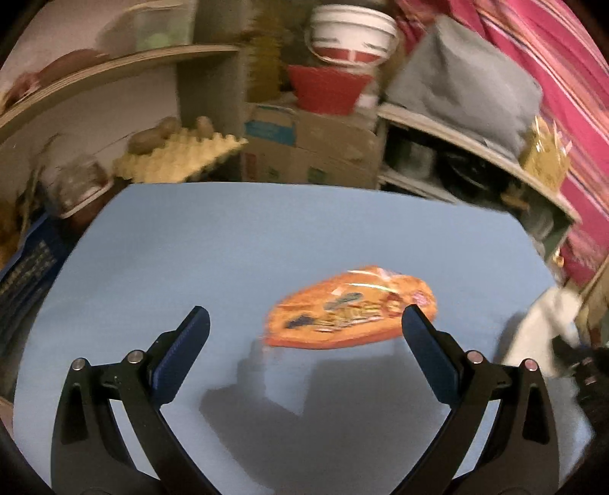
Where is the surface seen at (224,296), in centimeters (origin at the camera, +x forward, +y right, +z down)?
(18.7, -6.7, 4.5)

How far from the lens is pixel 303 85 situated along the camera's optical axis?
1.664ft

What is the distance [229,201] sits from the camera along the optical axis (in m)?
0.27

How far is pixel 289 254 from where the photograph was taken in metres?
0.22

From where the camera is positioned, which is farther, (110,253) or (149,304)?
(110,253)

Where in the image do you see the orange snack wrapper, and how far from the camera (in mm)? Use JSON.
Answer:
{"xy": [350, 308], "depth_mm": 172}

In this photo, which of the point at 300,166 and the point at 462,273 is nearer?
the point at 462,273

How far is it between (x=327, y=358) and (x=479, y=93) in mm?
750

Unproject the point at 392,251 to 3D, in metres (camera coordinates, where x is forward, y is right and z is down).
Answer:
(0.236, 0.093, 0.009)

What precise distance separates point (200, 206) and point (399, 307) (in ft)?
0.80

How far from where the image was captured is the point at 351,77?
0.47m

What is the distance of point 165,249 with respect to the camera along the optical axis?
8.54 inches

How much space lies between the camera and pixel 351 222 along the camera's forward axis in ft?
0.85

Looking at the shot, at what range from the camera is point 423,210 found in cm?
29.2

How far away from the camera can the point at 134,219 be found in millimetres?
247

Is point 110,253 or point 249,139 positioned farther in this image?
point 249,139

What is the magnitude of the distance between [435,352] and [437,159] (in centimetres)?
75.1

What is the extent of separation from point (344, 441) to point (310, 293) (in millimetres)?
117
